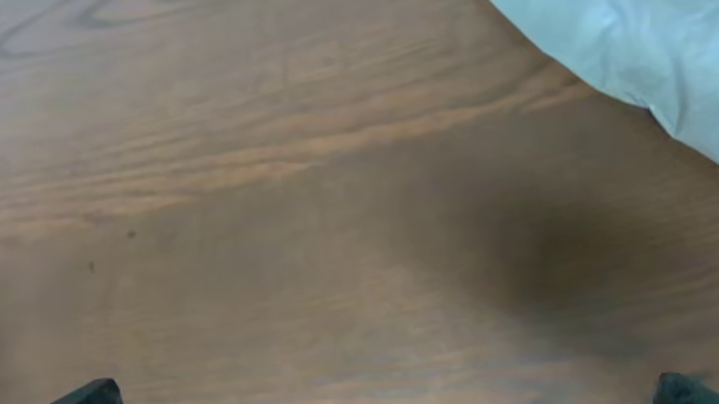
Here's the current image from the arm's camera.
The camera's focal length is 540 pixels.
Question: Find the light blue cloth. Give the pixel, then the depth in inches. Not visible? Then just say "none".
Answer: (718, 45), 12 in

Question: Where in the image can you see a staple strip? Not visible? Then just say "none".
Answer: none

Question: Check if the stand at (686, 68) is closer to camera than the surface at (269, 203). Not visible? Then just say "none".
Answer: none

